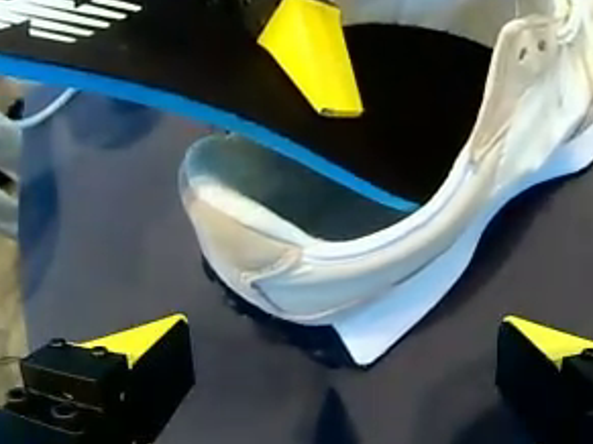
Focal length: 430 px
From the viewpoint of this photo, the spot at 329,422 is 19.4 cm away.
Comparing the spot at 306,131 with the spot at 488,367, the nearer to the camera is the spot at 306,131.
The insole seen at 94,35 and the spot at 477,335 differ in depth, and the closer of them is the insole seen at 94,35.
The distance from the camera to the spot at 496,308 is 18.4 cm.
The spot at 249,70 lies at roughly 11.7 cm from the camera.
The real-world distance between the insole seen at 94,35 and the spot at 329,422 is approximately 18.8 cm.
From where the picture was taken, the spot at 288,347 is about 22.0 cm away.
A string stretched from the spot at 477,335 to the spot at 288,347 would measure 9.6 cm.
